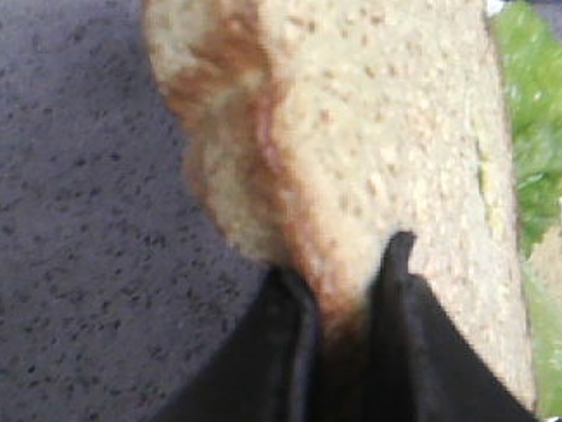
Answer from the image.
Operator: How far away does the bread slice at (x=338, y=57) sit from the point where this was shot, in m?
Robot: 0.118 m.
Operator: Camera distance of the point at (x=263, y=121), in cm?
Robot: 10.6 cm.
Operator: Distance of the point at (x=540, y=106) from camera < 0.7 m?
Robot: Yes.
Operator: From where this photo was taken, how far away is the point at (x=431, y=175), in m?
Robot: 0.141 m.
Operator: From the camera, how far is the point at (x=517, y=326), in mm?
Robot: 172 mm.
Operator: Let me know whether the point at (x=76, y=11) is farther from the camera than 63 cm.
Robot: No.
